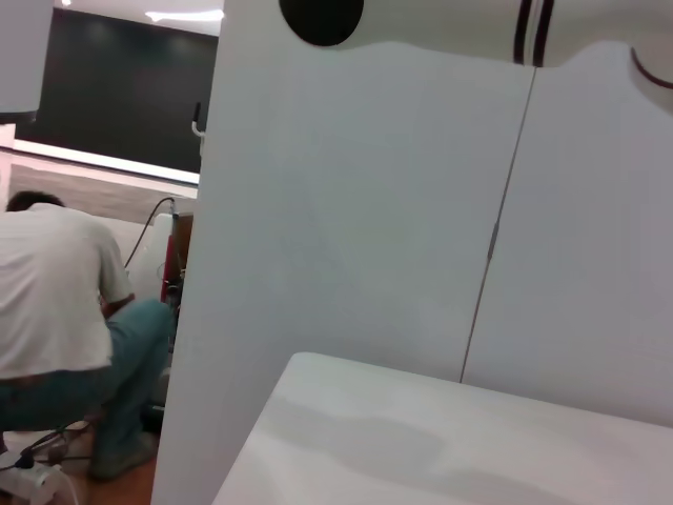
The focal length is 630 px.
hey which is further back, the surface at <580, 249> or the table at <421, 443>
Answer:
surface at <580, 249>
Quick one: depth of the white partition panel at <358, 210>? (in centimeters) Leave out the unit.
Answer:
75.9
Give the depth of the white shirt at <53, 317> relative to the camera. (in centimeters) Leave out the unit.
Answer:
134.8
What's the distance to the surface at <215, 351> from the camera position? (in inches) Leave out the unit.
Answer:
31.9
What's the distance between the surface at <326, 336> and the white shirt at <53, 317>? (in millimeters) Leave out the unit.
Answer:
810
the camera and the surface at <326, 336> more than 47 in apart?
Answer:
nope
